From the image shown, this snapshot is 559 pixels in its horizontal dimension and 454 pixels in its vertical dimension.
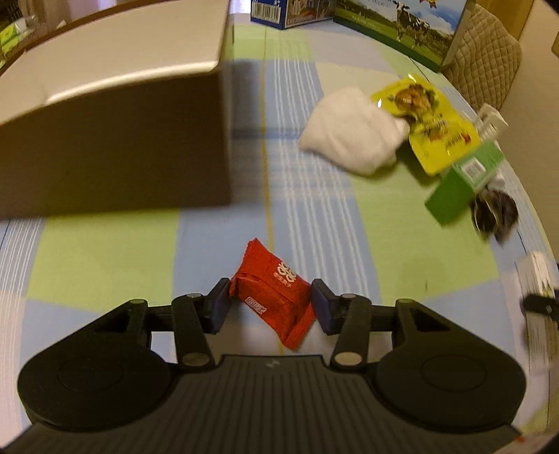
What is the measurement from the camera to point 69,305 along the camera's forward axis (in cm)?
15.4

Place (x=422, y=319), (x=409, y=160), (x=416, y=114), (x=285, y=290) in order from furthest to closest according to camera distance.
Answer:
1. (x=409, y=160)
2. (x=416, y=114)
3. (x=285, y=290)
4. (x=422, y=319)

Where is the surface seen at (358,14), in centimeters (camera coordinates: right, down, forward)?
(18.4, -44.8, 40.9)

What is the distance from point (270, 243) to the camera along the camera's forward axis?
194 millimetres

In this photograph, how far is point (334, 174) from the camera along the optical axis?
23.2 cm

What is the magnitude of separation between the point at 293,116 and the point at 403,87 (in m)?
0.13

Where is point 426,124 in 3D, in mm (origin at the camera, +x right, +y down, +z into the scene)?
(151, -96, 212)

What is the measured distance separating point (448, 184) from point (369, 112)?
0.316 feet

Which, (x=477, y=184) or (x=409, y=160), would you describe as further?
(x=409, y=160)

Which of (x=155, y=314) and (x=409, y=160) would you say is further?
(x=409, y=160)

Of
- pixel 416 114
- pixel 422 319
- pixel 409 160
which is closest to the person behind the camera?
pixel 422 319

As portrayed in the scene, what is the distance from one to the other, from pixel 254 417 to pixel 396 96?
275mm

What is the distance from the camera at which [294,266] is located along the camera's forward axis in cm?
18.6

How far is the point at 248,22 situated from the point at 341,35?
198 mm

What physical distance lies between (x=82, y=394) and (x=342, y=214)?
0.675ft

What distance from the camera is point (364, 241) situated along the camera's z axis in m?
0.20

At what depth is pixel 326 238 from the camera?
7.81 inches

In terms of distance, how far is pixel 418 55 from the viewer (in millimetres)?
391

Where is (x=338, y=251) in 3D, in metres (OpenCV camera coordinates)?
(0.050, 0.023, 0.193)

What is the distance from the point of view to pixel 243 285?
0.496 ft

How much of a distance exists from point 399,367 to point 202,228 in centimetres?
17.1

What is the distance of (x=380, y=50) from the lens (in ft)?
1.34

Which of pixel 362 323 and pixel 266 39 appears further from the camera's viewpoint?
pixel 266 39
